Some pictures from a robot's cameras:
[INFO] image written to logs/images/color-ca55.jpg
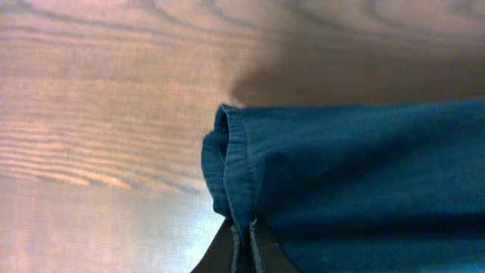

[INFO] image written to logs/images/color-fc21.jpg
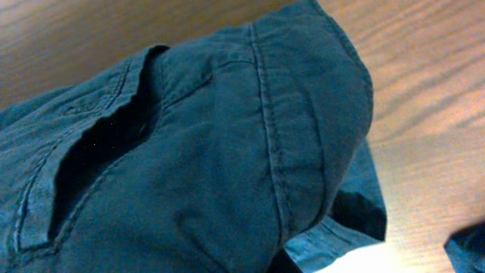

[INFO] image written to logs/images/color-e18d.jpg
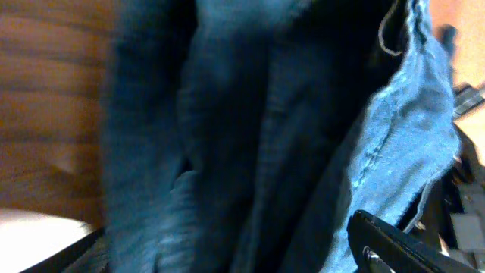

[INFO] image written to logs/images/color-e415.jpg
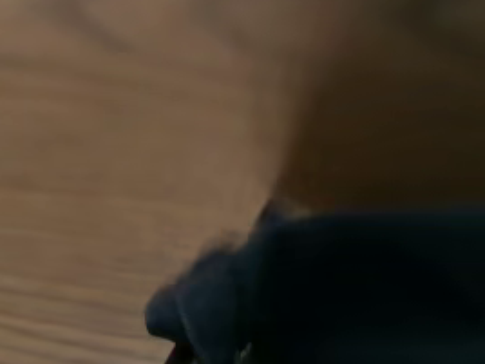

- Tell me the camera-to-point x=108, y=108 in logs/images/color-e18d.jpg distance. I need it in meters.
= 0.08
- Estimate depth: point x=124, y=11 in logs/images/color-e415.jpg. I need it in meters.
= 0.33
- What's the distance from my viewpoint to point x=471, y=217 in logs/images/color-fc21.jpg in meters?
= 0.22
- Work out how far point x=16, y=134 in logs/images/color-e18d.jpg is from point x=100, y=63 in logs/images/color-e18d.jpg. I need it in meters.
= 0.03
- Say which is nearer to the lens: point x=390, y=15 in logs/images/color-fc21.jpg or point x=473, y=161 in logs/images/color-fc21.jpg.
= point x=390, y=15 in logs/images/color-fc21.jpg
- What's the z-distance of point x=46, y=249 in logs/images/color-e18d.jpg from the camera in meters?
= 0.08
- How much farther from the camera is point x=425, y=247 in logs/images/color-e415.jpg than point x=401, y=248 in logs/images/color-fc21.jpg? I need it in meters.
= 0.22
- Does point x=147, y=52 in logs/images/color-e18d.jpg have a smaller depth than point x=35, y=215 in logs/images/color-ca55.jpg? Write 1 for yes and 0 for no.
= 1
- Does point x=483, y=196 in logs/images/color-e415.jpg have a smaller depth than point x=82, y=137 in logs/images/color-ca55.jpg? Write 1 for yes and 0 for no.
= 1
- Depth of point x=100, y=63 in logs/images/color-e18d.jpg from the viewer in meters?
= 0.08
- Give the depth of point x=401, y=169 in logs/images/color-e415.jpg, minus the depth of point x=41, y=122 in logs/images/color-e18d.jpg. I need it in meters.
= 0.23
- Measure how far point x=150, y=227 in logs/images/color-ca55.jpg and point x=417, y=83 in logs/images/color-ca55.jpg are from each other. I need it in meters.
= 0.39
